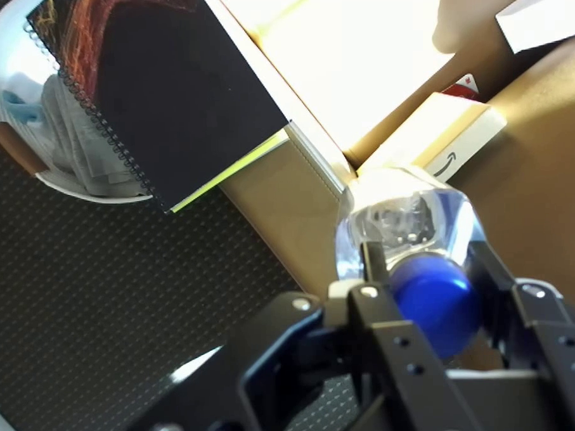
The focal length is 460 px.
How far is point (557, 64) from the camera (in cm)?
52.0
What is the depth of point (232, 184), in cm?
46.8
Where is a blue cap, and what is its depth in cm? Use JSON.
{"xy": [435, 302], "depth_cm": 15.1}
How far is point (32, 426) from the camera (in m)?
1.28
